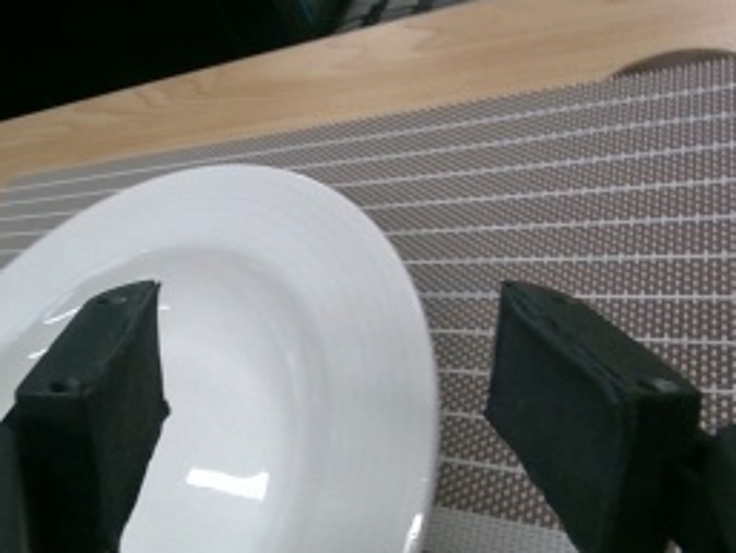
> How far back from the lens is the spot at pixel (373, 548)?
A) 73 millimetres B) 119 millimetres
B) 119 millimetres
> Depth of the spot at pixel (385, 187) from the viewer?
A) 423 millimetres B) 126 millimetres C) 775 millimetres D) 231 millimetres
D) 231 millimetres
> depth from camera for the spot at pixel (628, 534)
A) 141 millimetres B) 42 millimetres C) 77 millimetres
C) 77 millimetres
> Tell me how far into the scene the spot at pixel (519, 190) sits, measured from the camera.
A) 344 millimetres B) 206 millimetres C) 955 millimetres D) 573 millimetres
B) 206 millimetres
